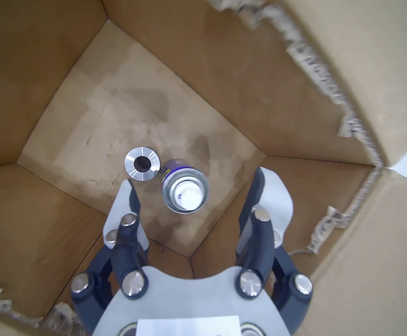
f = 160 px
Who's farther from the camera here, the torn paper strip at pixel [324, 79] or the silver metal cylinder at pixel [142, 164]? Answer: Looking at the torn paper strip at pixel [324, 79] and the silver metal cylinder at pixel [142, 164], the one further back is the silver metal cylinder.
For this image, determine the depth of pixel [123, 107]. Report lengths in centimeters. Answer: Pixel [123, 107] has a depth from the camera of 20.1 centimeters.
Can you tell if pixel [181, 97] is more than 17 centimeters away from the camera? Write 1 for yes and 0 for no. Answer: 1
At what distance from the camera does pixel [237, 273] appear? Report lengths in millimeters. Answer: Pixel [237, 273] appears at a camera distance of 62 millimeters.
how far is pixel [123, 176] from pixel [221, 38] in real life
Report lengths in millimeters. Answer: The distance of pixel [221, 38] from pixel [123, 176] is about 196 millimeters.
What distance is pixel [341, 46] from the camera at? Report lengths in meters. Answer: The distance from the camera to pixel [341, 46] is 0.085 meters.
